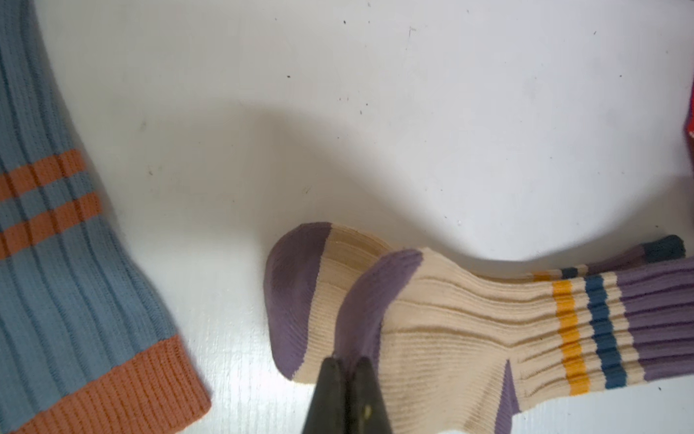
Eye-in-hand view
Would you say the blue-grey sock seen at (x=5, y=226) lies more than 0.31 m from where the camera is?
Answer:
no
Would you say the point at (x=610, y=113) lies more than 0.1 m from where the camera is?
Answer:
yes
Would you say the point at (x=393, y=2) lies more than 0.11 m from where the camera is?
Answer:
yes
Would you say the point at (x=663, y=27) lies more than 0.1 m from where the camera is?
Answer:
yes
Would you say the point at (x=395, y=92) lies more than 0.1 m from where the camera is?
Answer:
yes
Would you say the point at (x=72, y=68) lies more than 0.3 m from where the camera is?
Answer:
no
